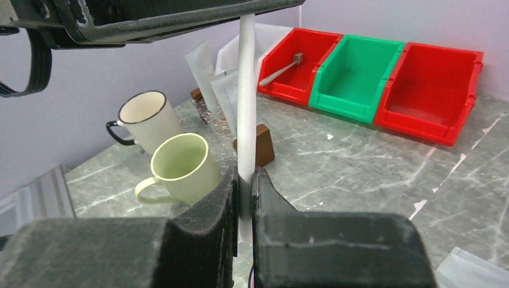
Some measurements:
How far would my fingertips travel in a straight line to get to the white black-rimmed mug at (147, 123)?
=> 346mm
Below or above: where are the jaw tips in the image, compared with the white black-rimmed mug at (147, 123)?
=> below
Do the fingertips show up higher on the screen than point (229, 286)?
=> yes
